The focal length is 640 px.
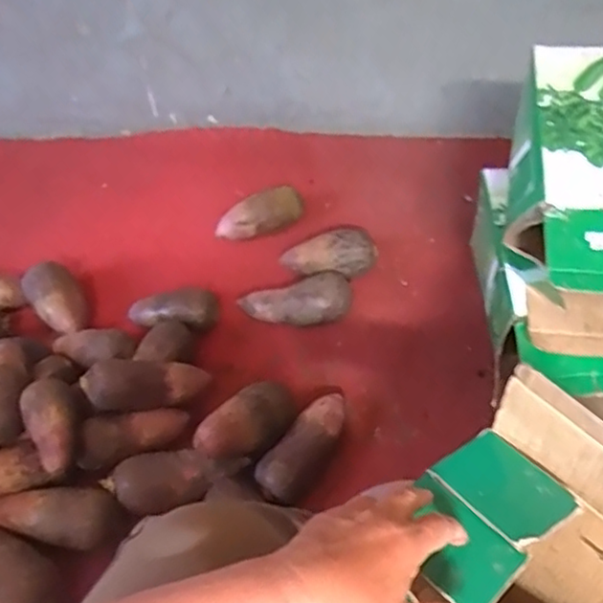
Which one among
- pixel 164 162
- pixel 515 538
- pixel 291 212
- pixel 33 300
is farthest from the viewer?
pixel 164 162

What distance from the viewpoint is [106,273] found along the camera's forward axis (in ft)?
3.853

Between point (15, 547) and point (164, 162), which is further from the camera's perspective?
point (164, 162)

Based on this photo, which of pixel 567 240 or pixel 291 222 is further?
pixel 291 222

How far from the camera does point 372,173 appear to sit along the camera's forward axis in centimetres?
127.3

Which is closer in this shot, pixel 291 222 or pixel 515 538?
pixel 515 538

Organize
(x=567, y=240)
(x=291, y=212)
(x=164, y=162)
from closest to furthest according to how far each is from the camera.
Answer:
(x=567, y=240) < (x=291, y=212) < (x=164, y=162)

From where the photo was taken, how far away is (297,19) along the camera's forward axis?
47.24 inches

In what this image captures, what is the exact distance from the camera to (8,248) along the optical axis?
1.148 meters

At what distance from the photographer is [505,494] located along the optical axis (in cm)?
45.0

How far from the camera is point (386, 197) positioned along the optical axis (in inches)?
48.17

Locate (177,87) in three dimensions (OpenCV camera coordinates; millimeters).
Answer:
(-249, -429, 1280)

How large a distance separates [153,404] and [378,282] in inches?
17.02

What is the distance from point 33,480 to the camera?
32.14 inches

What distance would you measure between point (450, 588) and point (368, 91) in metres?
1.081

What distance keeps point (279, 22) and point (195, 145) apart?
288 millimetres

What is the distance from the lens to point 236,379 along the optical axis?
3.147 feet

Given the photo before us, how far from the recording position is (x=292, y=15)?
1191 millimetres

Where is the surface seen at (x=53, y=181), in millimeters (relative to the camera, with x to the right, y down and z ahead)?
(-465, -225, 1194)

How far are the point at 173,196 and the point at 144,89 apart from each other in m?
0.234

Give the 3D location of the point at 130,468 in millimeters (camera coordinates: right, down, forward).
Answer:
(-221, 216, 825)

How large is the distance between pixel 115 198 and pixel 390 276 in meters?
0.549

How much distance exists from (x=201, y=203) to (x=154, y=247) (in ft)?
0.421
